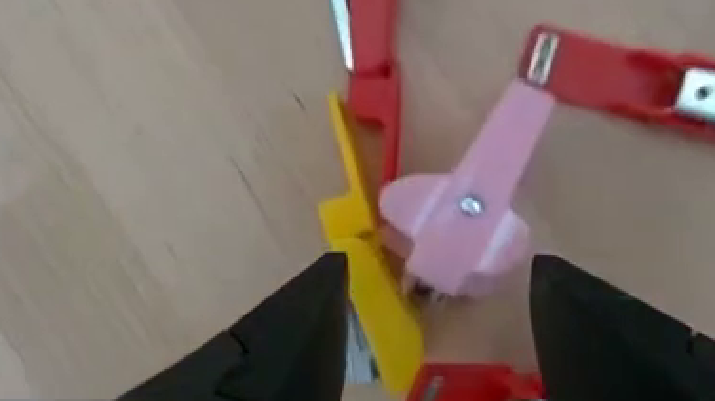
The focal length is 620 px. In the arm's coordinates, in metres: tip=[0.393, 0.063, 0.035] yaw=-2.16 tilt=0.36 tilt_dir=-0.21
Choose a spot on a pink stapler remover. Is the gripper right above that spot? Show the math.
Pink stapler remover: pixel (464, 213)
Spot straight below the gripper: (448, 275)
Offset right in the picture ≈ 0.003 m
Offset up in the picture ≈ 0.012 m
Picture right, in the arm's axes = (cos(yaw), sin(yaw)) = (cos(-2.16), sin(-2.16)) = (-0.556, -0.831)
Picture up, in the arm's axes = (-sin(yaw), cos(yaw)) = (0.831, -0.556)
Move = offset right × picture right + offset up × picture up = 0.003 × (-0.556, -0.831) + 0.012 × (0.831, -0.556) = (0.008, -0.009) m
Target = tip + move = (0.393, 0.063) + (0.008, -0.009) = (0.401, 0.054) m
Length of the move = √(0.008² + (-0.009)²) = 0.012 m
Lined up (within 0.02 m)? 0.012 < 0.02, so yes
